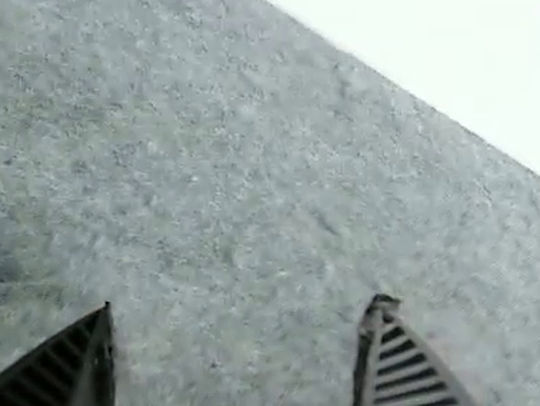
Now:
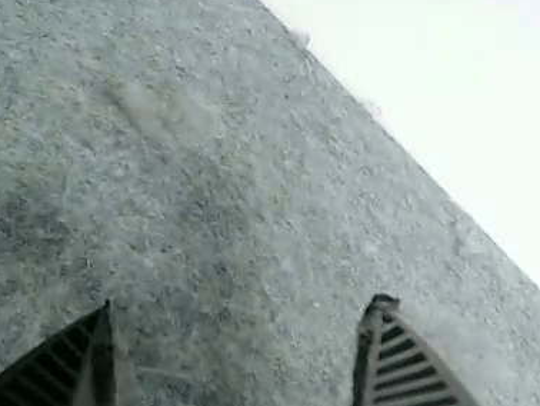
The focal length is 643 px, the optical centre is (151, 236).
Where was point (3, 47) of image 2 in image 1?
out of view
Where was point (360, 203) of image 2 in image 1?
[230, 69]
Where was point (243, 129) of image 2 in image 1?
[83, 20]
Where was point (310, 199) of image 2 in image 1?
[172, 76]
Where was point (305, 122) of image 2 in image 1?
out of view
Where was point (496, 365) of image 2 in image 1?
[400, 194]
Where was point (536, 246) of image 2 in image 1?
[424, 69]
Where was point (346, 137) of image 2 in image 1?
[204, 5]
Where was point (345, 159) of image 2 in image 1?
[205, 27]
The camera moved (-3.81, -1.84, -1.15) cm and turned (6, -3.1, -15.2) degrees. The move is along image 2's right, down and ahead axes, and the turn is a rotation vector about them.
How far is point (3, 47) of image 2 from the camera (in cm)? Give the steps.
In image 1: out of view, so can't triangulate
Estimated depth ~ 25.3 cm
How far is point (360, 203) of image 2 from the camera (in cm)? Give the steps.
In image 1: (230, 69)
Lens distortion: small
Without the rotation = (230, 69) rotated by (-6, 3.1, 15.2) degrees = (295, 168)
Parallax in x = 295 - 360 = -65 px
Pixels from centre = 295 - 151 = 144 px
Depth = (focal length * move right - pixels from centre * move ahead) / parallax = (643 * (-3.81) - 144 * (-1.15)) / (-65) = (-2449.83 - (-165.6)) / (-65) = -2284.23 / (-65) = 35.1 cm
